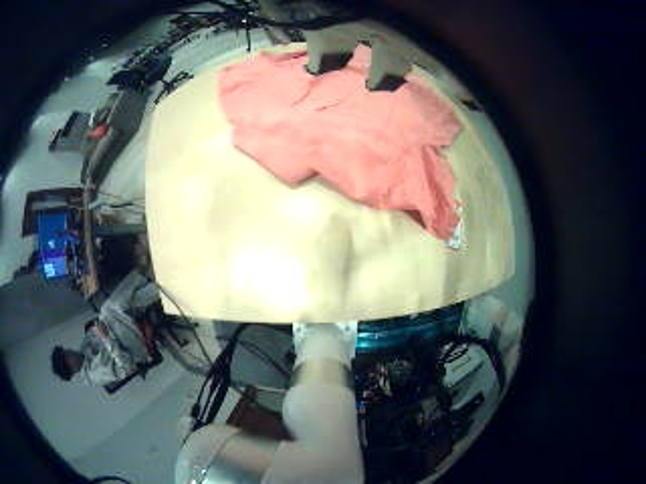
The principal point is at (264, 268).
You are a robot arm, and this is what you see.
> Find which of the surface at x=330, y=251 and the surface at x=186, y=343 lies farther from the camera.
the surface at x=186, y=343
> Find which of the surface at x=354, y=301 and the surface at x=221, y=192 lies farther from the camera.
the surface at x=221, y=192
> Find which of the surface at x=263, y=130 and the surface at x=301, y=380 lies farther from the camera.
the surface at x=263, y=130
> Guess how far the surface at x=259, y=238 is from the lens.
261mm
